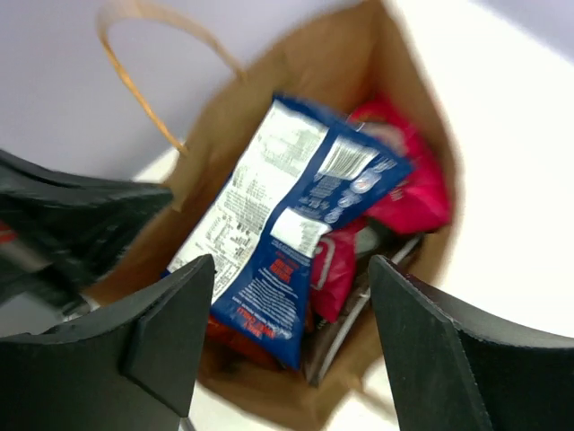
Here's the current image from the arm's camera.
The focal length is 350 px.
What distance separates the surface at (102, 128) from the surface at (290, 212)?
0.405 metres
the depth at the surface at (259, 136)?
0.305 metres
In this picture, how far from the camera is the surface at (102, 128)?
0.531 metres
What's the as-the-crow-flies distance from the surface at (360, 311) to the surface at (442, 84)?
0.388 metres
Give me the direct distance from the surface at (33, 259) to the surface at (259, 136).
0.187 metres
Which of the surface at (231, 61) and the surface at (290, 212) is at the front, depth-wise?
The surface at (290, 212)
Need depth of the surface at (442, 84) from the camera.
0.510 metres
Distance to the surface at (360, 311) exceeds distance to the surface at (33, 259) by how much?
0.104 metres
